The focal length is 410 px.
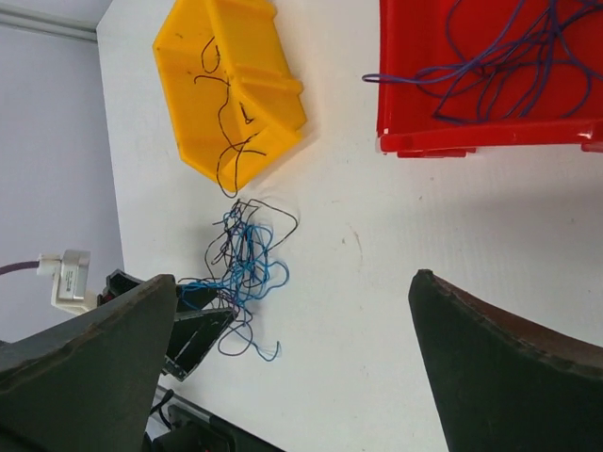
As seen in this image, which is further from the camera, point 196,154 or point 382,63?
point 196,154

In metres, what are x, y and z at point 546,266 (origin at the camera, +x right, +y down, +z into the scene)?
(0.148, 0.024, 0.245)

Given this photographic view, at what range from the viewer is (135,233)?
74.7 centimetres

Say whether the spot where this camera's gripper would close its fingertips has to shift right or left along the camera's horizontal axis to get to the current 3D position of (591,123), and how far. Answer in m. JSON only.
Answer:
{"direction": "right", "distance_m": 0.115}

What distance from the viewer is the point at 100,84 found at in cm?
84.7

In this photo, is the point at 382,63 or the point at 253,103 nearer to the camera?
the point at 382,63

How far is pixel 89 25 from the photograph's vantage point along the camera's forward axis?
0.81 m

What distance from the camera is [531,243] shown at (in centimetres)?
25.1

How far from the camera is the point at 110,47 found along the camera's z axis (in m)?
0.76

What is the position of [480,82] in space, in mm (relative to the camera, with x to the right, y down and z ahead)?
(114, -91, 259)

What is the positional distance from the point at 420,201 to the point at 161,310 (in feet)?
0.74

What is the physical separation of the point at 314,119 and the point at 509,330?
317 mm

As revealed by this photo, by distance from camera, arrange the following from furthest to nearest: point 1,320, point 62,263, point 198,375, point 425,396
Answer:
1. point 1,320
2. point 198,375
3. point 62,263
4. point 425,396

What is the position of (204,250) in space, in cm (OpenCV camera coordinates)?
(-13.2, 3.4, 55.5)

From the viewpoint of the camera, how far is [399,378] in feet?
1.09

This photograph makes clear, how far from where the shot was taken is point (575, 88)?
22.4cm

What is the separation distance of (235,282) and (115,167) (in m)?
0.46

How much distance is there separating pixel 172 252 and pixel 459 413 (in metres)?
0.58

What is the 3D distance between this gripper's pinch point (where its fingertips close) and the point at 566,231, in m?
0.18

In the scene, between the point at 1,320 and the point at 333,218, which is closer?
the point at 333,218

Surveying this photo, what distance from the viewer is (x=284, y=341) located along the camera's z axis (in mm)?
442

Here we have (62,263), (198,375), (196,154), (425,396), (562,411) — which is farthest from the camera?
(198,375)

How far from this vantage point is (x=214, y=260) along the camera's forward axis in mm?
536

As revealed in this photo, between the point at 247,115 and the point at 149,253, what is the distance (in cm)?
37.1

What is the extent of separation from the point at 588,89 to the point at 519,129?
0.261 ft

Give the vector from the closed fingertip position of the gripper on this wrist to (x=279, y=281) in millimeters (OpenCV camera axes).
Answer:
(-21, 40, 289)

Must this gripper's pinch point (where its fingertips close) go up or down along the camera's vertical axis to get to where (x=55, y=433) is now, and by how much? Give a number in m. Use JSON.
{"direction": "down", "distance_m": 0.019}
